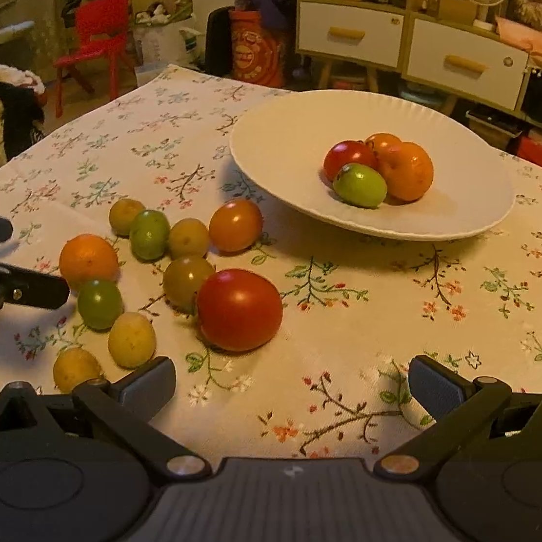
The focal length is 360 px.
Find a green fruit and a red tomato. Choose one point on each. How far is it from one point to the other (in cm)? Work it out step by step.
Green fruit: at (361, 186), depth ≈ 22.1 cm
Red tomato: at (344, 153), depth ≈ 24.1 cm
Difference across the image ≈ 3.0 cm
Depth difference = 24.1 − 22.1 = 2.0 cm
Total distance = √(difference across the image² + depth difference²) = √(3.0² + 2.0²) = 3.6 cm
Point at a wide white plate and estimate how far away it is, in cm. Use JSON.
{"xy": [279, 144], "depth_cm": 26.6}
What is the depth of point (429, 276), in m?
0.21
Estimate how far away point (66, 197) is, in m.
0.26
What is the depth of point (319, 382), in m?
0.16
